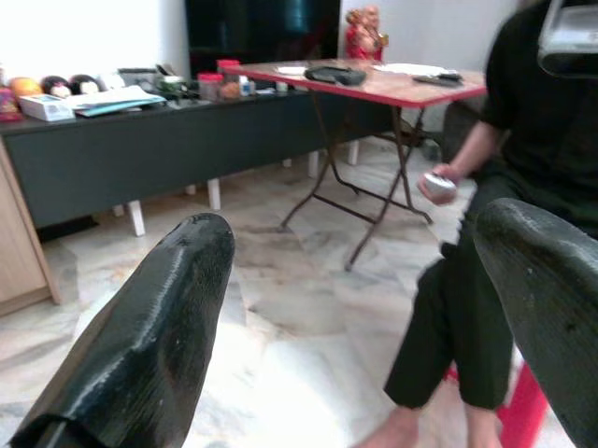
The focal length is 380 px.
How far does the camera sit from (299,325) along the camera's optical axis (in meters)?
1.210

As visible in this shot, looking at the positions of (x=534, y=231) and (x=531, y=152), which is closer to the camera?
(x=534, y=231)

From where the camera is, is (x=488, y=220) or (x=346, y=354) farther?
(x=346, y=354)

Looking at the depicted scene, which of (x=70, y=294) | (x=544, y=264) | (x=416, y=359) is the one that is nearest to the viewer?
(x=544, y=264)

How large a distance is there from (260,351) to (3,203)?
0.827 m

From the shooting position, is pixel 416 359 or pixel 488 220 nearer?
pixel 488 220

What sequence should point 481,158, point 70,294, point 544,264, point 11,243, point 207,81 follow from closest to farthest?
1. point 544,264
2. point 481,158
3. point 11,243
4. point 70,294
5. point 207,81

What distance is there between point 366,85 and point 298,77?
26.2cm

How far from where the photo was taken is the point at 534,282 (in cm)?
7.3

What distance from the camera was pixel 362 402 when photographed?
3.188ft

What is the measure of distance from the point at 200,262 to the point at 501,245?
68 mm

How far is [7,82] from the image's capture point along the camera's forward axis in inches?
54.41

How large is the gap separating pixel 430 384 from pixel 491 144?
579 millimetres

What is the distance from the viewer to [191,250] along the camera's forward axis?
0.074 metres

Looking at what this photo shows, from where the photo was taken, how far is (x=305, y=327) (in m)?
1.203

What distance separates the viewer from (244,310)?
1.261 m

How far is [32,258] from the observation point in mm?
1136

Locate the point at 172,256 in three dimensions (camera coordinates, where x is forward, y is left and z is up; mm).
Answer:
(72, 25, -7)

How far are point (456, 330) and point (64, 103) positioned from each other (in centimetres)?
134.2

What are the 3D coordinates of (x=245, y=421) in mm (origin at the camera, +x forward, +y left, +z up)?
(920, 133, -497)

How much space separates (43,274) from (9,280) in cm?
8.4

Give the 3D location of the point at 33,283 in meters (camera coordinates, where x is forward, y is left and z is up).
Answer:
(1.165, 0.828, -0.199)

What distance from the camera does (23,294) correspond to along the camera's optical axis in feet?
3.853
